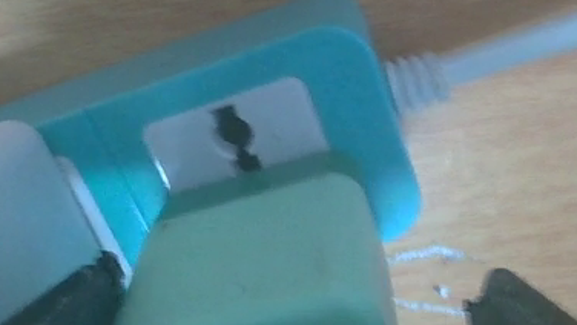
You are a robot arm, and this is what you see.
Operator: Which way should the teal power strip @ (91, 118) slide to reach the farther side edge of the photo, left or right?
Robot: Right
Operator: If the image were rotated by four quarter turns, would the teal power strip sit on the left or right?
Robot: Left
